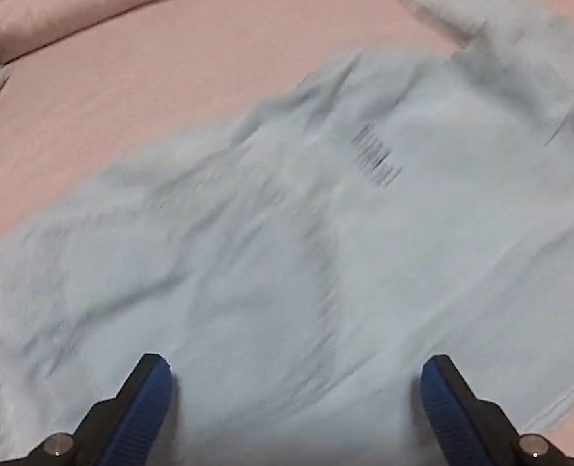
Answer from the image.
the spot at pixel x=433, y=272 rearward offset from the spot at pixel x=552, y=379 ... 1.2 in.
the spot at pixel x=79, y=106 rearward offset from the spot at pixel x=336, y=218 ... 5.0 in.
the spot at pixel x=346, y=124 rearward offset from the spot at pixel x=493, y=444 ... 5.4 in.
